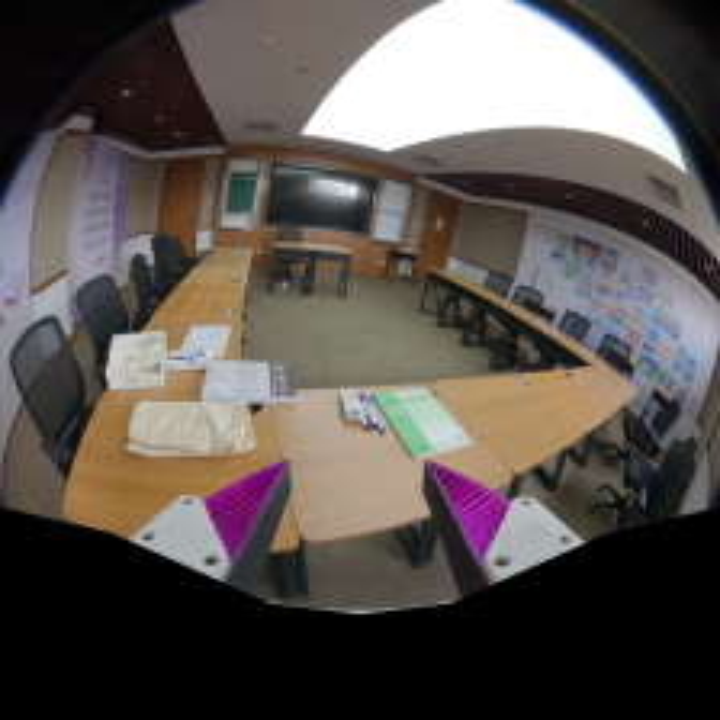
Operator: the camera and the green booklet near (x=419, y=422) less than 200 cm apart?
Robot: yes
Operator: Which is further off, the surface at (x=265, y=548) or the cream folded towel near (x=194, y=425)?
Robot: the cream folded towel near (x=194, y=425)
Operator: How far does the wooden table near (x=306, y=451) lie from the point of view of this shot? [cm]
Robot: 64.7 cm
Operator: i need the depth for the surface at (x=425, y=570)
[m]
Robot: 1.034 m
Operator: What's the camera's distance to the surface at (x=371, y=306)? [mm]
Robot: 4286 mm
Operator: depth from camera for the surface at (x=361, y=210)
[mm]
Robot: 5502 mm
